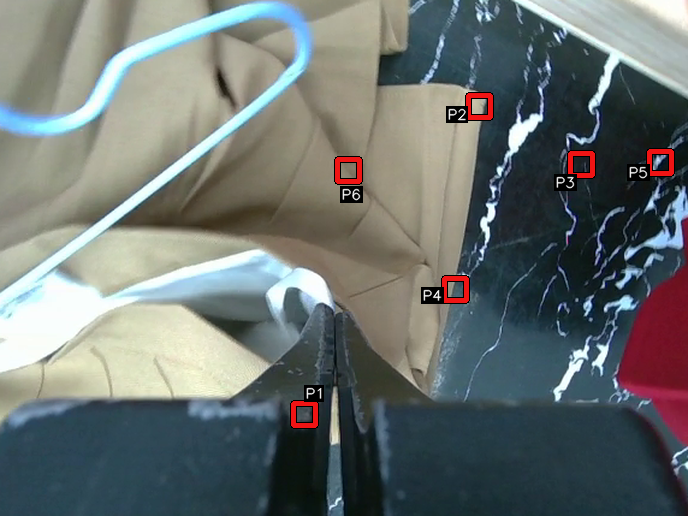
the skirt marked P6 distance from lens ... 0.275 m.
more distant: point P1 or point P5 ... Point P5.
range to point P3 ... 0.302 m.
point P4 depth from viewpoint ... 0.307 m.
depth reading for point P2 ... 0.281 m.
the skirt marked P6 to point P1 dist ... 0.218 m.
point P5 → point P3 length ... 0.054 m.
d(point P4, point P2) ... 0.114 m.
